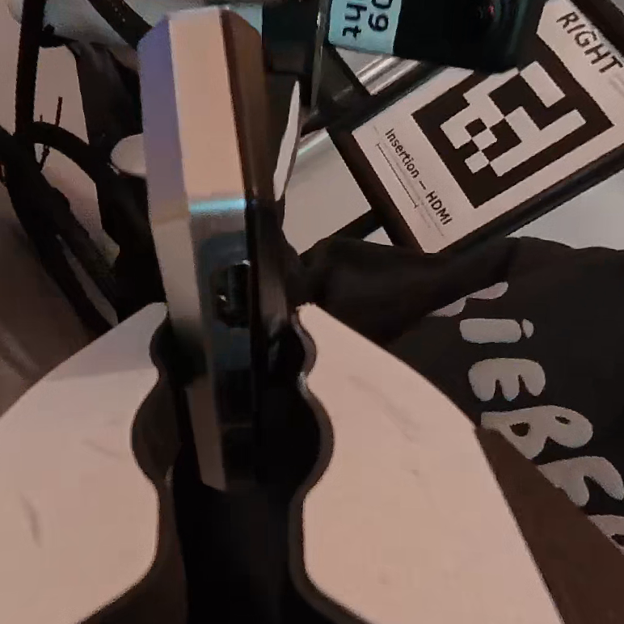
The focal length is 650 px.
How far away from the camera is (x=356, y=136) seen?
0.817 m

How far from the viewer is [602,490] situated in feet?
1.113

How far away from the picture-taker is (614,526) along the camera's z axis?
1.077ft

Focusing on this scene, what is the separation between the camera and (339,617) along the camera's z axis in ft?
0.217

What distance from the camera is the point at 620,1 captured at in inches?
152.49

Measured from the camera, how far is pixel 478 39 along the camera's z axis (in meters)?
0.273
